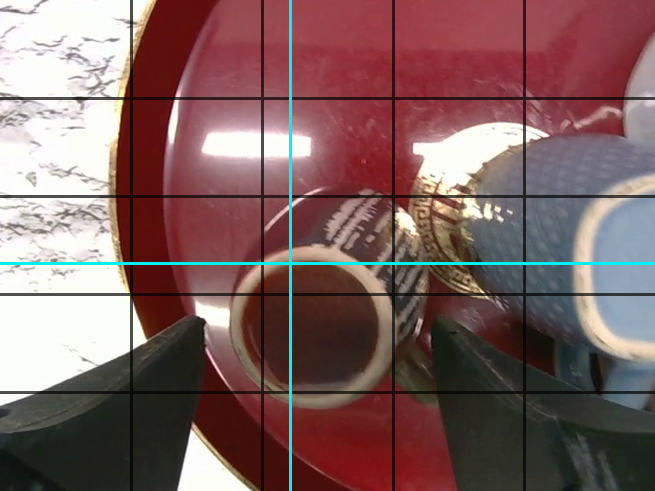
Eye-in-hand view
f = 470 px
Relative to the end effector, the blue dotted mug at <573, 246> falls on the right.
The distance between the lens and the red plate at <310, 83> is 189 millimeters.
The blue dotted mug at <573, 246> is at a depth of 104 millimeters.
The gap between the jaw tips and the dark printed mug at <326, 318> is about 37 millimeters.
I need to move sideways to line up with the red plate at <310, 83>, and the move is 3 millimeters to the left.
